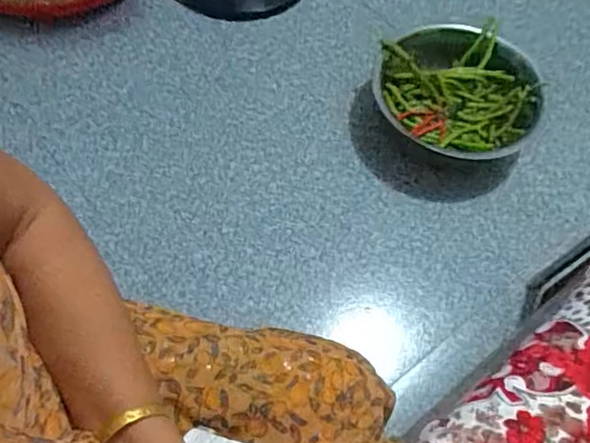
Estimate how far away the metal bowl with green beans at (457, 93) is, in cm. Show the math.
Endpoints: (372, 93), (543, 93)
Physical size ≈ 32.7 cm
Apparent size = 543 - 372 = 171 px
Focal length ≈ 560 px
Distance = focal length × physical size / apparent size = 560 × 32.7 / 171 = 107.1 cm
